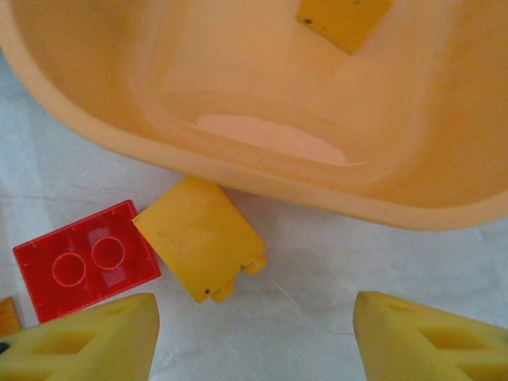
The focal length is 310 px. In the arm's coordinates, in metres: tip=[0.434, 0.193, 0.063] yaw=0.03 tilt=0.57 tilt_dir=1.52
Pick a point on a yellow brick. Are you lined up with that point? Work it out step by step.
Yellow brick: at (200, 238)
Going straight down, the gripper lands at: (250, 281)
Offset right in the image ≈ -0.018 m
Offset up in the image ≈ 0.021 m
Image right, in the arm's axes = (cos(yaw), sin(yaw)) = (cos(0.03), sin(0.03)) = (1.000, 0.030)
Image up, in the arm's axes = (-sin(yaw), cos(yaw)) = (-0.030, 1.000)
Move = offset right * image right + offset up * image up = -0.018 * (1.000, 0.030) + 0.021 * (-0.030, 1.000) = (-0.019, 0.020) m
Target = tip + move = (0.434, 0.193) + (-0.019, 0.020) = (0.415, 0.213) m
Distance to move = sqrt((-0.019)^2 + 0.020^2) = 0.028 m
Lined up (within 0.02 m)? 0.028 >= 0.02, so no
